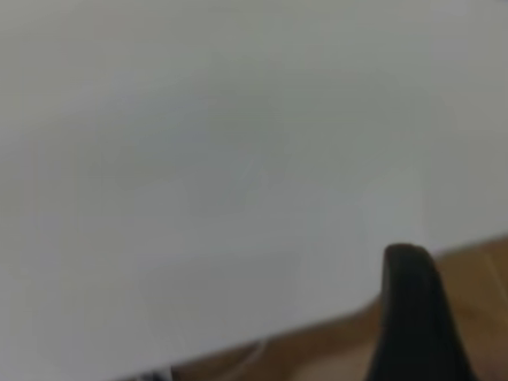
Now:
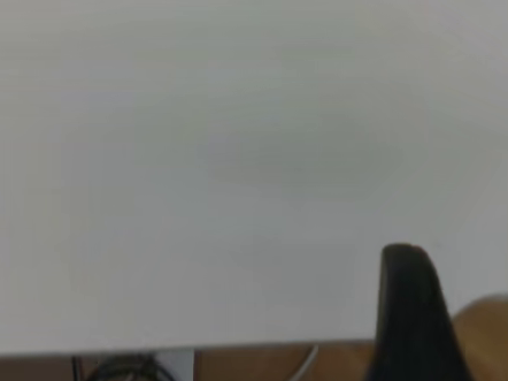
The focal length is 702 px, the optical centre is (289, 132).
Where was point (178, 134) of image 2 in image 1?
[100, 172]
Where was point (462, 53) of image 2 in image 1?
[351, 39]
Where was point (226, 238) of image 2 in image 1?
[168, 261]
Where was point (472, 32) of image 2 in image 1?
[357, 17]
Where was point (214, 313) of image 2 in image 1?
[171, 333]
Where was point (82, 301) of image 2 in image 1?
[43, 351]
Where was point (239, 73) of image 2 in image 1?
[146, 100]
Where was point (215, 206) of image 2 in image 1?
[151, 233]
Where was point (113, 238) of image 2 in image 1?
[59, 286]
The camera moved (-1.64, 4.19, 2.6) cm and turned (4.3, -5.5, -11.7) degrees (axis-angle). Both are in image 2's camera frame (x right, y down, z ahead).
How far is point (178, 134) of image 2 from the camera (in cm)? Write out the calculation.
Same point in image 1: (100, 172)
Lens distortion: small
Without the rotation = (100, 172) rotated by (-4.3, 5.5, 11.7) degrees = (160, 192)
Disparity in y = 192 − 134 = 58 px
Pixels from centre = 192 − 132 = 60 px
Depth = (focal length × move down − pixels from centre × move ahead) / disparity = (702 × 4.19 − 60 × 2.6) / 58 = (2941.38 − 156) / 58 = 2785.38 / 58 = 48.0 cm
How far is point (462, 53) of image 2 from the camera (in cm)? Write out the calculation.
Same point in image 1: (351, 39)
Lens distortion: small
Without the rotation = (351, 39) rotated by (-4.3, 5.5, 11.7) degrees = (431, 112)
Disparity in y = 112 − 53 = 59 px
Pixels from centre = 112 − 132 = -20 px
Depth = (focal length × move down − pixels from centre × move ahead) / disparity = (702 × 4.19 − (-20) × 2.6) / 59 = (2941.38 − (-52)) / 59 = 2993.38 / 59 = 50.7 cm
